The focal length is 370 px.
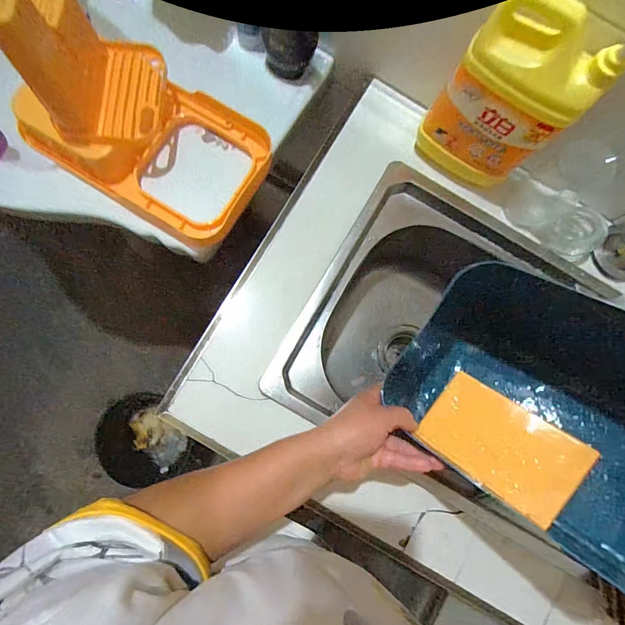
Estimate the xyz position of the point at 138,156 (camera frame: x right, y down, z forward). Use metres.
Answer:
(-0.250, -0.222, 0.528)

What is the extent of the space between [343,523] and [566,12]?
612mm

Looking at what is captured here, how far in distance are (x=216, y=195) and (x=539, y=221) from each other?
0.496 metres

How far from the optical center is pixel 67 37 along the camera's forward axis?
42.1 centimetres

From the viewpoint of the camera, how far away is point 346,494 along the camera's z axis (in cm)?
49.1

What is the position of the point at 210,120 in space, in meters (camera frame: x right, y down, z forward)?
(-0.156, -0.287, 0.566)

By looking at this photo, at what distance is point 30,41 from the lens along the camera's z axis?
0.375m

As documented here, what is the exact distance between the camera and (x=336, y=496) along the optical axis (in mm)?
488

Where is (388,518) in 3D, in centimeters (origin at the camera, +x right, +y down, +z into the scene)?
(10.1, 28.1, 49.4)

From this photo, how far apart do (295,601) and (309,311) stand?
14.07 inches

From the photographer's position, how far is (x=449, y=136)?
53.2 cm

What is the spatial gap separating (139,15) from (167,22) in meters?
0.043

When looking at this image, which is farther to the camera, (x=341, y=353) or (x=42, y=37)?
(x=341, y=353)

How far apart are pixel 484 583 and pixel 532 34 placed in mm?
655

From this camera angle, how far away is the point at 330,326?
27.28 inches

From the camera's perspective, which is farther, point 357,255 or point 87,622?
point 357,255

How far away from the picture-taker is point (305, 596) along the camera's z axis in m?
0.235

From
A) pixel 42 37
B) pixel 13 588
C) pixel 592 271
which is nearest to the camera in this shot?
pixel 13 588

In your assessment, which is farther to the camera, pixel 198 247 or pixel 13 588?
pixel 198 247

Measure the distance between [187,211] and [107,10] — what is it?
1.085ft

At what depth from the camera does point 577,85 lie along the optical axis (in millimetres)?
422

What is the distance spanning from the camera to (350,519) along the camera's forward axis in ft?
1.595

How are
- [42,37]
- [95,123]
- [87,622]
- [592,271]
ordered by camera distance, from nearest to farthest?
1. [87,622]
2. [42,37]
3. [95,123]
4. [592,271]
